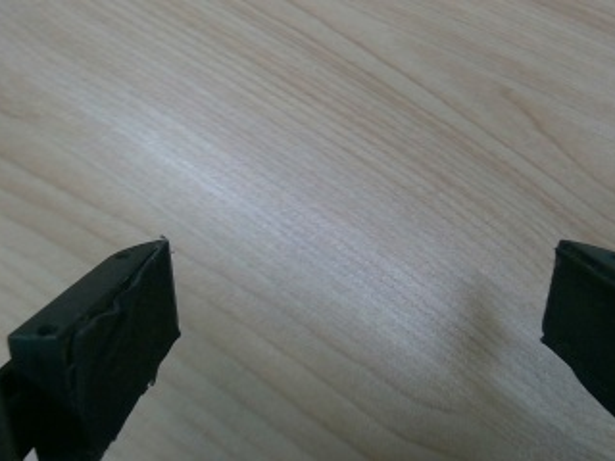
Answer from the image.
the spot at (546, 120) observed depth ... 13.1 cm
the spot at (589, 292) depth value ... 7.6 cm
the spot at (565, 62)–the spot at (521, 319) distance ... 8.9 cm
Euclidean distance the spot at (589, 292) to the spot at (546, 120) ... 7.6 cm
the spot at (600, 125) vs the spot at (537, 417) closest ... the spot at (537, 417)
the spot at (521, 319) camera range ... 11.5 cm
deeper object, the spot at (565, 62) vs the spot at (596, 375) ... the spot at (565, 62)
